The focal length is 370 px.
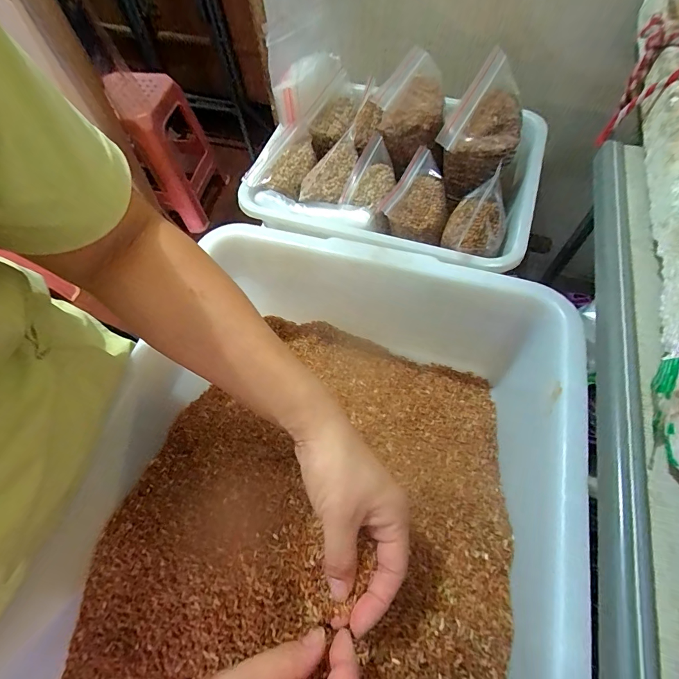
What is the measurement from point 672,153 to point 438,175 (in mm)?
292

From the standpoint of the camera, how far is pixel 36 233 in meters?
0.207

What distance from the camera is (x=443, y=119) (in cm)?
51.6

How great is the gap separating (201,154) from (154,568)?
4.908ft

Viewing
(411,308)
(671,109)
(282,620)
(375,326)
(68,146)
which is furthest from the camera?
(375,326)

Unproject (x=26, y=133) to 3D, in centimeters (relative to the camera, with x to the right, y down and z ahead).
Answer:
(-15.3, -10.1, 18.2)

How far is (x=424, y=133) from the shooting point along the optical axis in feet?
1.682

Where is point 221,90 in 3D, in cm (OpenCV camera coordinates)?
(-49.0, -103.4, 155.0)

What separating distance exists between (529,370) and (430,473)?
0.194m

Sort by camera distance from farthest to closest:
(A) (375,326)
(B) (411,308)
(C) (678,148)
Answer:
(A) (375,326)
(B) (411,308)
(C) (678,148)

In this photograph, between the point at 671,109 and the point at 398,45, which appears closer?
the point at 671,109

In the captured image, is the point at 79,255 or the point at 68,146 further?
the point at 79,255

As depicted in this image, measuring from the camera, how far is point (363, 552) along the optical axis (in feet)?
0.843

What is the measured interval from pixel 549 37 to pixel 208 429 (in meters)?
0.743

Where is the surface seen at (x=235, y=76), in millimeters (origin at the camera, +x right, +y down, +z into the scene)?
(-411, -1038, 1468)

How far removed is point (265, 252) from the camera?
1.454ft

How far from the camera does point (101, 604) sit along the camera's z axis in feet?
1.090

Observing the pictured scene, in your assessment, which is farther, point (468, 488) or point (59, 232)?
point (468, 488)

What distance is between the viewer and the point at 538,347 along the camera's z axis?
43.3 cm

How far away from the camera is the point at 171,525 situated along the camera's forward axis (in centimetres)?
33.9

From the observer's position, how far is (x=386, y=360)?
1.685ft

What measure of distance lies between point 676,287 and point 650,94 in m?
0.232

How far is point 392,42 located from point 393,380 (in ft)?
1.856
